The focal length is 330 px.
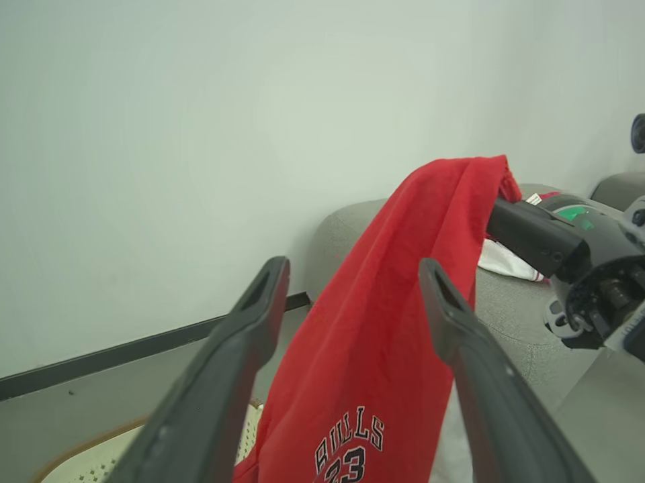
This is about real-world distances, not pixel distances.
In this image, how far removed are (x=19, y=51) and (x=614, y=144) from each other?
211.7 cm

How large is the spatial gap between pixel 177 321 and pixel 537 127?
1.36 metres

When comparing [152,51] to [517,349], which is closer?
[517,349]

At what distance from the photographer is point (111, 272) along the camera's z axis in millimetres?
608

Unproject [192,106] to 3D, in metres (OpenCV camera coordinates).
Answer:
(-0.212, -0.223, 0.560)

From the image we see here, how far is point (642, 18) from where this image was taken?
3.698 ft

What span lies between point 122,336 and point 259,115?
0.52 meters

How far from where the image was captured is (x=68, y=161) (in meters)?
0.50

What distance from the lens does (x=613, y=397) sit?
71.0 cm

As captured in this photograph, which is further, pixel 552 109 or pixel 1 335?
pixel 552 109

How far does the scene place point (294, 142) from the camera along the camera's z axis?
0.69 metres

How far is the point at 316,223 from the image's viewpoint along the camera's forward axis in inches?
32.10

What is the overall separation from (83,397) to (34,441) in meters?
0.10

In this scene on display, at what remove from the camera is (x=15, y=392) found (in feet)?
1.94

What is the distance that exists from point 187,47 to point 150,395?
0.62 metres

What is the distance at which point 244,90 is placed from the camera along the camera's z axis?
591 millimetres

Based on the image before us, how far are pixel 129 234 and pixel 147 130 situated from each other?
0.602 ft

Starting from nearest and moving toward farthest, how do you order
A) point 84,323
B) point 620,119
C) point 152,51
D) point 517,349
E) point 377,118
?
point 517,349, point 152,51, point 84,323, point 377,118, point 620,119

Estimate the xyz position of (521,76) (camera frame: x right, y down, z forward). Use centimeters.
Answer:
(62.1, -51.9, 97.5)

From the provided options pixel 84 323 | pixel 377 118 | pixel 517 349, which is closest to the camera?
pixel 517 349

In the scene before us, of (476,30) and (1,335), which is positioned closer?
(1,335)

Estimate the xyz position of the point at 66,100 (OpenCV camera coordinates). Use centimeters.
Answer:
(-35.2, -19.5, 47.0)

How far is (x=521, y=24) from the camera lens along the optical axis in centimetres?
87.1
